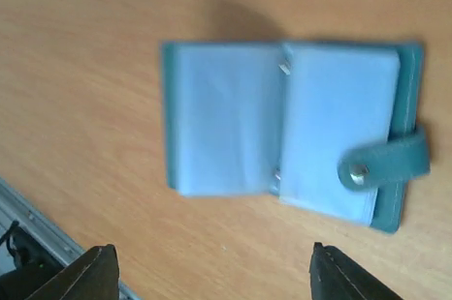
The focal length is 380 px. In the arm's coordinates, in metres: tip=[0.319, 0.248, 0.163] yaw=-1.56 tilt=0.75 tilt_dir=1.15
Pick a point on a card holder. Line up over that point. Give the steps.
Card holder: at (306, 123)
Going straight down, the gripper lands at: (383, 163)
Error right in the image ≈ -0.046 m
Error up in the image ≈ 0.017 m
Image right, in the arm's axes = (cos(yaw), sin(yaw)) = (cos(-1.56), sin(-1.56)) = (0.011, -1.000)
Image up, in the arm's axes = (-sin(yaw), cos(yaw)) = (1.000, 0.011)
Move = error right × image right + error up × image up = -0.046 × (0.011, -1.000) + 0.017 × (1.000, 0.011) = (0.016, 0.046) m
New position = tip + move = (0.319, 0.248) + (0.016, 0.046) = (0.335, 0.294) m
Distance to move = √(0.016² + 0.046²) = 0.049 m
Lined up before the move (within 0.02 m)? 0.049 ≥ 0.02, so no
